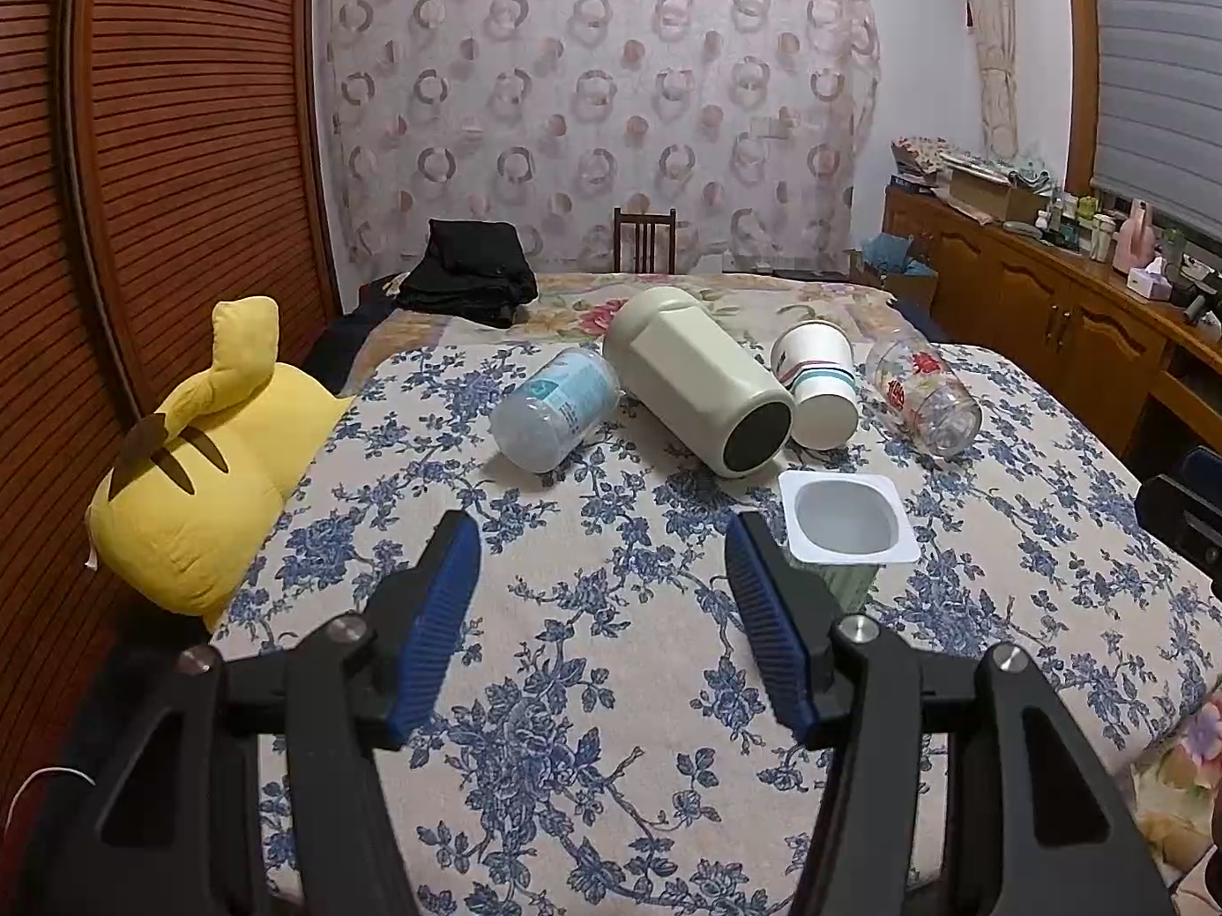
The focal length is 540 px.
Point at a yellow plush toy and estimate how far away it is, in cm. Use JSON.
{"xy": [195, 492], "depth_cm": 44.8}
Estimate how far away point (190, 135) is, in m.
0.632
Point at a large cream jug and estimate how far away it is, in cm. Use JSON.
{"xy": [670, 353], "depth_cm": 35.0}
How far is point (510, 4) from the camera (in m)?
1.661
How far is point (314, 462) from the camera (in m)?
0.347
